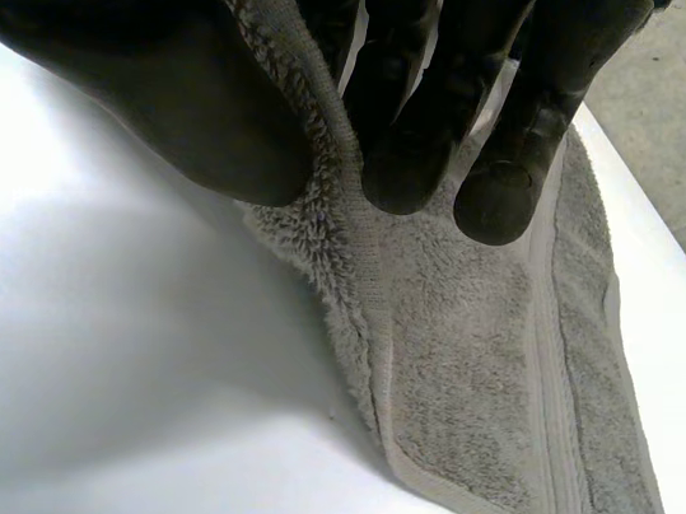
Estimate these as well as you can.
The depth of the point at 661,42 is 66.6 centimeters.
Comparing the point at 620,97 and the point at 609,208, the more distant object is the point at 620,97.
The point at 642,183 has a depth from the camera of 67.1 centimeters.
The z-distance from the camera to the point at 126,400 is 14.2 centimeters.
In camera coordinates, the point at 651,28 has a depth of 67.6 centimeters.
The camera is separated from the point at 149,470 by 13.7 centimeters.
